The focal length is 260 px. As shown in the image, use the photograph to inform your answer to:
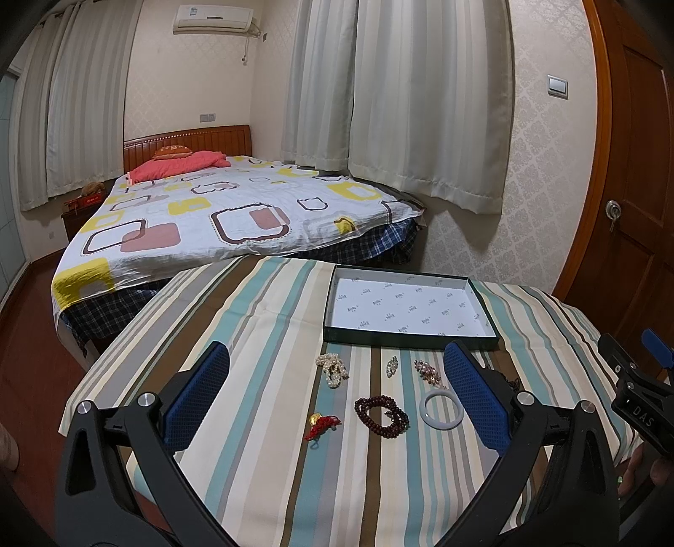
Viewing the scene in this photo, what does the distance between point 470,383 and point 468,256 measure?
1145 mm

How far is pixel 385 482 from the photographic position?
22.3 cm

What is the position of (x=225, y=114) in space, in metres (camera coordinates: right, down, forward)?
(-1.179, -1.668, 2.206)

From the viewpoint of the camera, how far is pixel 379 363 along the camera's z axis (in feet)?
1.304

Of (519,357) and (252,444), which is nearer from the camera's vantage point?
(252,444)

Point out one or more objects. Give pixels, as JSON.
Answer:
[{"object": "bead bracelet", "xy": [382, 417]}]

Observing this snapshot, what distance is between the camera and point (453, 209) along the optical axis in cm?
107.3

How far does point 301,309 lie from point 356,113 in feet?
3.811

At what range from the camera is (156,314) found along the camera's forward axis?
0.439 meters

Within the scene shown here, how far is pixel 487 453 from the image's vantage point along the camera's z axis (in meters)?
0.241

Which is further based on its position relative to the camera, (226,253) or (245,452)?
(226,253)

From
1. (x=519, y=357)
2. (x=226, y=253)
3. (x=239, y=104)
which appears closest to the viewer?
(x=519, y=357)

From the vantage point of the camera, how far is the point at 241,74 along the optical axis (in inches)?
81.16

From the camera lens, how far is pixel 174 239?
650mm

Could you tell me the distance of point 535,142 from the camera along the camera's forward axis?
677mm

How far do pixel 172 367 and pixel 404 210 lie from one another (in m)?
1.074

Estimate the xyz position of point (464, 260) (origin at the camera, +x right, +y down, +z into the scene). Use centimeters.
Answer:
(59.6, -5.2, 110.1)

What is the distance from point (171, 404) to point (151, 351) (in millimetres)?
407
